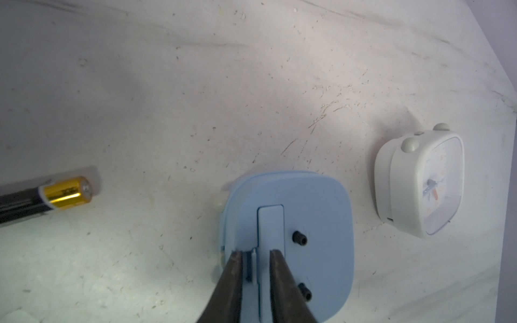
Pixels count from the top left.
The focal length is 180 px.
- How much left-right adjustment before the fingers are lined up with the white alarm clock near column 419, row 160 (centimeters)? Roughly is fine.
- 14 centimeters to the right
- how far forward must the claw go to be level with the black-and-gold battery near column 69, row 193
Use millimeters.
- About 9 millimeters
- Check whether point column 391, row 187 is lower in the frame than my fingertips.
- No
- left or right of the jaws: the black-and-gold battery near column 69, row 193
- Left
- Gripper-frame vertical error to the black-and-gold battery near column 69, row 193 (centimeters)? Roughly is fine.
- 3 centimeters up
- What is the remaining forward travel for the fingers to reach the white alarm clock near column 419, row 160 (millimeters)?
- About 74 millimeters
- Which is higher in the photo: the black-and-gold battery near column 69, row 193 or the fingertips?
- The black-and-gold battery near column 69, row 193
